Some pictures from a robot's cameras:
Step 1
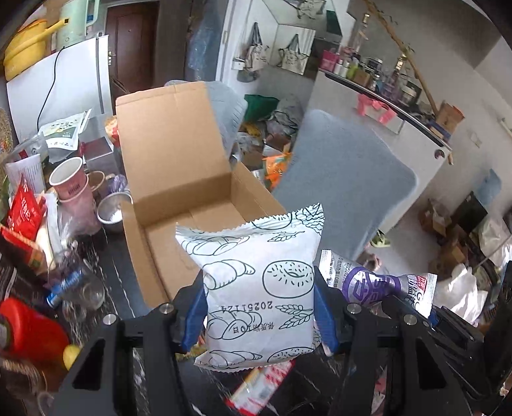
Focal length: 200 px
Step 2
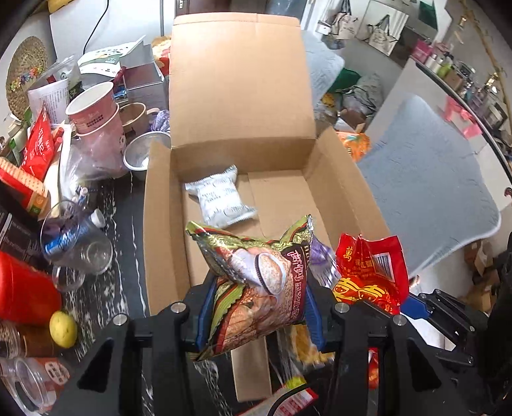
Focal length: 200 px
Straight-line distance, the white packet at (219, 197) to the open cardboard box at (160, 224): 10.4 cm.
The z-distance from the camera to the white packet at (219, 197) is 28.1 cm.
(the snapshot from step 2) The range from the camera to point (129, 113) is 33.5 cm.
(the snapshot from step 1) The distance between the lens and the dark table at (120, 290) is 30.7 cm.
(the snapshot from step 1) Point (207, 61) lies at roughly 153.2 cm from the camera.
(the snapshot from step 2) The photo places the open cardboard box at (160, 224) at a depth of 19.3 cm.
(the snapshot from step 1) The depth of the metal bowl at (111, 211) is 39.7 cm.
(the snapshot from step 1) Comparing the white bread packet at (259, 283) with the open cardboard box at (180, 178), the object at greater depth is the open cardboard box.
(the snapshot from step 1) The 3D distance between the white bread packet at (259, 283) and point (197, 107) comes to 44.6 cm.
